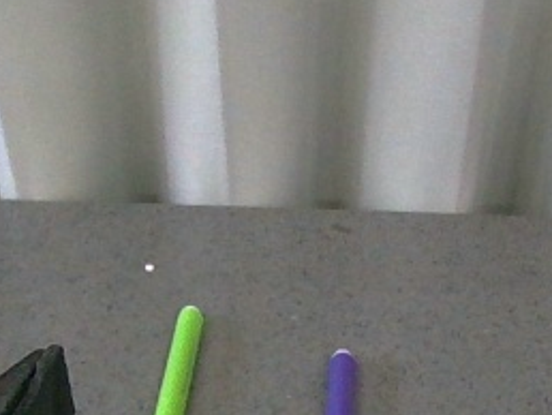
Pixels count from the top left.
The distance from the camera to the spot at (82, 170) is 67 cm.
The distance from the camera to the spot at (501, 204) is 69 cm.
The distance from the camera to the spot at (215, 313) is 55 cm.
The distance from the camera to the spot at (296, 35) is 59 cm.
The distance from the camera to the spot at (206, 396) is 49 cm.
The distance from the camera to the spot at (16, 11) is 58 cm.
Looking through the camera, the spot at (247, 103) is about 61 cm away.
